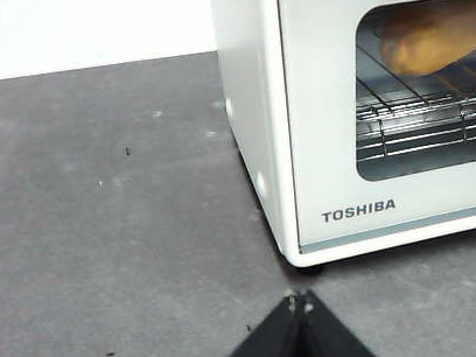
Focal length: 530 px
Along the gripper's pointing direction, would the oven seen at (355,63) lie beyond a 11 inches advance?
Answer:
no
Is the gripper more to the left than the oven seen at (355,63) is?
Answer:
yes
camera view, up or down, to get the fingers pointed at the oven seen at (355,63)
Answer:
up
